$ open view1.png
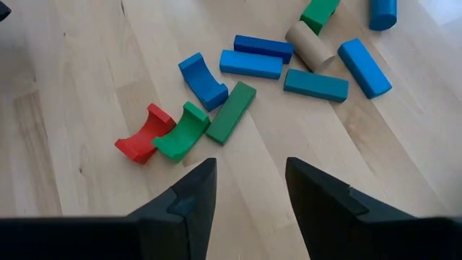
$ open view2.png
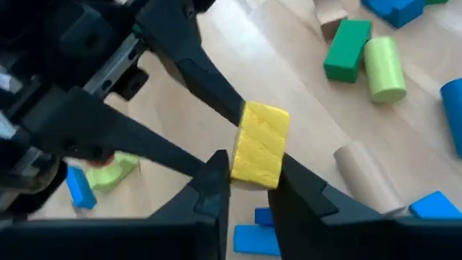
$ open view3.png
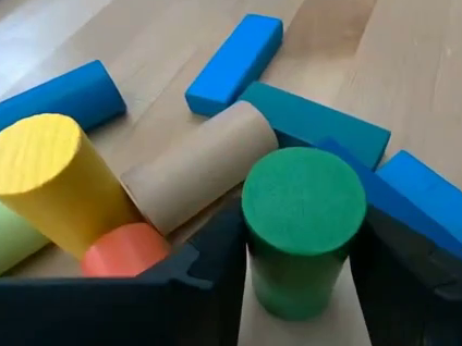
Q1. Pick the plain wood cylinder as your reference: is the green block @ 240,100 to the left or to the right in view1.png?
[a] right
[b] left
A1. b

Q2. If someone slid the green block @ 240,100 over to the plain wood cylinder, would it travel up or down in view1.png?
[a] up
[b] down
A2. a

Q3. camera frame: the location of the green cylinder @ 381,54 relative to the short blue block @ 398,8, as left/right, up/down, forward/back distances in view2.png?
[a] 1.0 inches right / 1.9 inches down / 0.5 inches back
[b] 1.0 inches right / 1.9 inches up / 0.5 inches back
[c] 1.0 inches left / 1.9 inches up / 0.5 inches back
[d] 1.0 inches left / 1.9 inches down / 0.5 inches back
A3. d

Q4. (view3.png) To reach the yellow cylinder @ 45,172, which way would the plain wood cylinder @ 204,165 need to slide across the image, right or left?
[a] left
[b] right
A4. a

